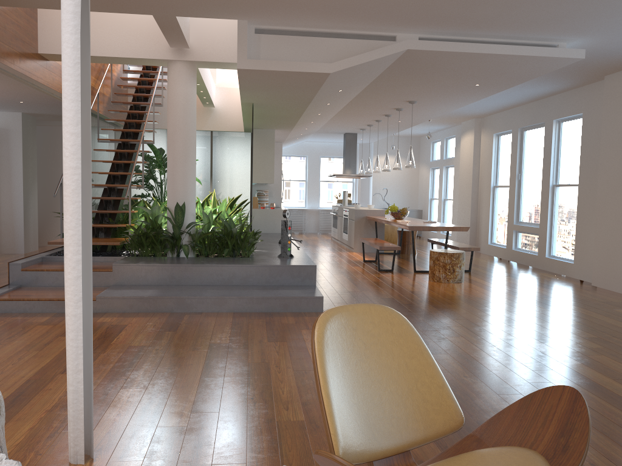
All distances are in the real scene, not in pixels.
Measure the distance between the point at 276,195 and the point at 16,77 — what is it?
714cm

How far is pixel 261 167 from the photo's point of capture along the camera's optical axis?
9854mm

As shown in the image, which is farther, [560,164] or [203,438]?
[560,164]

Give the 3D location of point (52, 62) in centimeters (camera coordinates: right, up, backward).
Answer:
(-299, 198, -624)

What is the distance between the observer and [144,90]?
912 centimetres

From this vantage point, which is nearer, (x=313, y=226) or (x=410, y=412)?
(x=410, y=412)

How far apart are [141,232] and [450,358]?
390 centimetres

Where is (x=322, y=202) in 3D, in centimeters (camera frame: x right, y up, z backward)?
(32, 85, -1527)

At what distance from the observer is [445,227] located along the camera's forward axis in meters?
7.53

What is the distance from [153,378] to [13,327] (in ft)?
5.92

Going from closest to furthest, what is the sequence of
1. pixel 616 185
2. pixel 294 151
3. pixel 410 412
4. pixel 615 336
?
pixel 410 412 → pixel 615 336 → pixel 616 185 → pixel 294 151

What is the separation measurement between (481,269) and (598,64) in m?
3.40

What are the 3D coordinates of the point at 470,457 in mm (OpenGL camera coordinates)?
(497, -702, -1680)

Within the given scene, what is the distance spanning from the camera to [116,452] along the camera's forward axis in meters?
2.33

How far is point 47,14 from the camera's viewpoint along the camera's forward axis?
5.80 m

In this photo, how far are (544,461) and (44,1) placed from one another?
4958mm

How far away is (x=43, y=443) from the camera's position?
2.39 m

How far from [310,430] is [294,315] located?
2421 mm

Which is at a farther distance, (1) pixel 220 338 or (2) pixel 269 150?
(2) pixel 269 150

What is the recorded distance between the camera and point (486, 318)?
199 inches

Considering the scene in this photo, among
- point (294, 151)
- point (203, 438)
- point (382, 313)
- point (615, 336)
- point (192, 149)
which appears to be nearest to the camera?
point (382, 313)

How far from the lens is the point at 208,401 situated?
9.55 feet

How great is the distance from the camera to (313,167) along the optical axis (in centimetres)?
1506
